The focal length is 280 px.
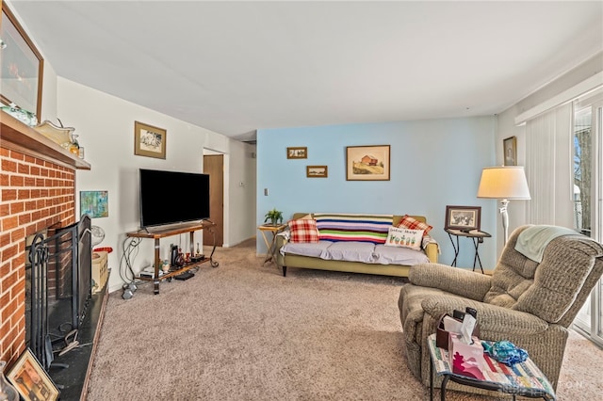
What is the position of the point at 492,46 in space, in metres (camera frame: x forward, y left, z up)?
(2.08, -1.40, 1.13)

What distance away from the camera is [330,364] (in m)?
1.93

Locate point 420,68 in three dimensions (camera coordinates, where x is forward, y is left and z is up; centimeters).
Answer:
(245, -103, 115)

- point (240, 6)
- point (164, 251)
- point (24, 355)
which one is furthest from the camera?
point (164, 251)

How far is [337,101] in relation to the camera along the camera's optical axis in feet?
11.1

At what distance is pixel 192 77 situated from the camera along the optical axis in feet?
8.73

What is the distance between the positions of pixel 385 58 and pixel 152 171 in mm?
2741

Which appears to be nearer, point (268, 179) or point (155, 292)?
point (155, 292)

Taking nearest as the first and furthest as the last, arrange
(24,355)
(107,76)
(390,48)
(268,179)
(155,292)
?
(24,355), (390,48), (107,76), (155,292), (268,179)

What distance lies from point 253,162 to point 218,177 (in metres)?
1.16

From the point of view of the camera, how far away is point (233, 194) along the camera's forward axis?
5766mm

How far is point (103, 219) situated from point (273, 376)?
102 inches

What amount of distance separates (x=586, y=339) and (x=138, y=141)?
4.86 meters

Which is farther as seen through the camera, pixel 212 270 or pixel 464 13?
pixel 212 270

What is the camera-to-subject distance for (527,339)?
4.98 feet

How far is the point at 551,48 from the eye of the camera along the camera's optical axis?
2115 millimetres

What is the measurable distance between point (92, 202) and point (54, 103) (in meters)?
1.01

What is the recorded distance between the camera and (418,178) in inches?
169

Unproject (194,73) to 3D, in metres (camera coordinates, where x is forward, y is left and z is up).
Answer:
(2.57, 0.97, 1.15)

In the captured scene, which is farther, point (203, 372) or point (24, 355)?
point (203, 372)

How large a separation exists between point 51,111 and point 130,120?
96 cm

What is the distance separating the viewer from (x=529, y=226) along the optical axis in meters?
2.05

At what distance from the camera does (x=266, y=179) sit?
4.96m
